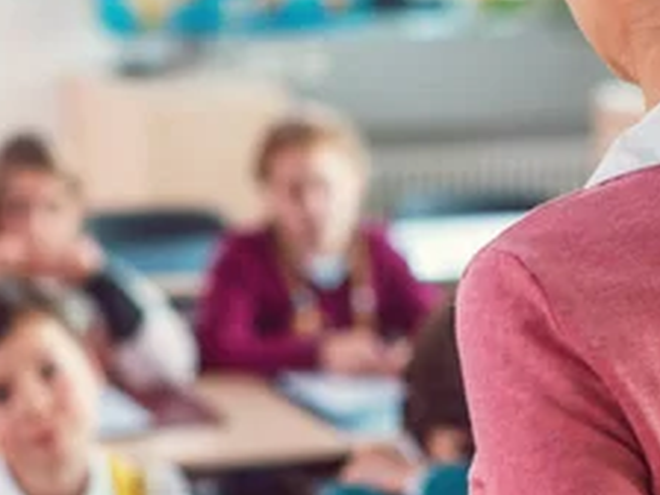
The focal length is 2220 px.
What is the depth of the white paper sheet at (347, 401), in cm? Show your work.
Edges: (277, 387), (401, 397)
Real size ≈ 21.5 cm
Size in the image = sqrt((401 - 277)^2 + (397 - 387)^2) = 124 px
Depth = focal length * real size / size in the image = 2220 * 21.5 / 124 = 384.9 cm
